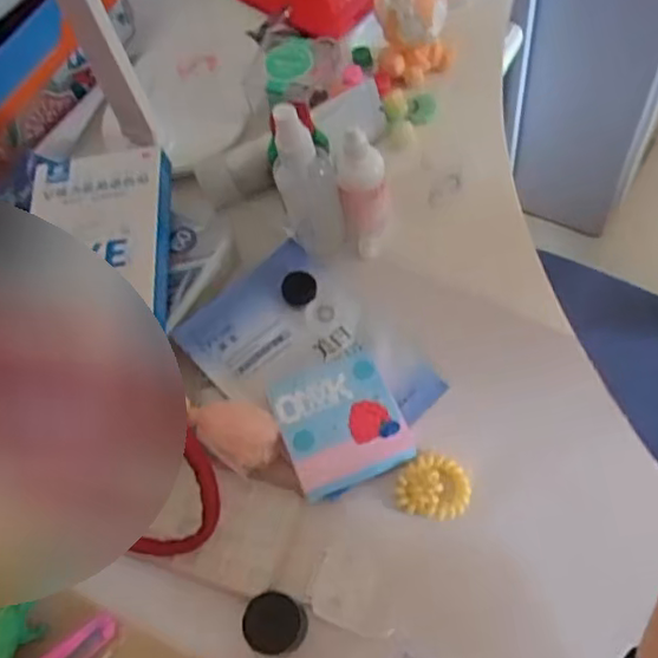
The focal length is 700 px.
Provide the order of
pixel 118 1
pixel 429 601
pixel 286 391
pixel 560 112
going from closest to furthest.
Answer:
pixel 429 601 → pixel 286 391 → pixel 118 1 → pixel 560 112

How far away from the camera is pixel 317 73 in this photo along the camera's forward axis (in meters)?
0.590

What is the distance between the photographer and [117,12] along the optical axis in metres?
0.653

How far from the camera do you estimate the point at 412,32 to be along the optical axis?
54.9 cm

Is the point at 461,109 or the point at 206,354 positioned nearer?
the point at 206,354

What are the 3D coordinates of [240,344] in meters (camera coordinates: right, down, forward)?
(-0.061, 0.011, 0.493)

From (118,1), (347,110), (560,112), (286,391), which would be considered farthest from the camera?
(560,112)

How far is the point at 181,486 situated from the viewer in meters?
0.469

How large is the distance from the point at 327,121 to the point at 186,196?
0.123 m

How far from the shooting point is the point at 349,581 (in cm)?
42.4

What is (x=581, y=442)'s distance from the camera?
43.7 centimetres

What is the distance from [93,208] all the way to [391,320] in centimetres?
22.5

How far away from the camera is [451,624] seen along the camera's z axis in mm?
404

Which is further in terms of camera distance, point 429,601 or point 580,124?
point 580,124

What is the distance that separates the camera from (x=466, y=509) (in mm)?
426

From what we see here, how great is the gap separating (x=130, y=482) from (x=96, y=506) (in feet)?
0.081

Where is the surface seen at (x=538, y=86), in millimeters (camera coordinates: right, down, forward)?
(333, -384, 1092)

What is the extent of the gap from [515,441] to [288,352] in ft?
0.544

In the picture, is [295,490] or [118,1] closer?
[295,490]

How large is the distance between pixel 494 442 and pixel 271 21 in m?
0.418

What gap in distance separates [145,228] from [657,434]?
78.3 cm

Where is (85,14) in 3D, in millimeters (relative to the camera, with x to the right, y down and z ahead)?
(-157, -204, 470)

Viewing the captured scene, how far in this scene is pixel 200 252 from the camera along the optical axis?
0.511m
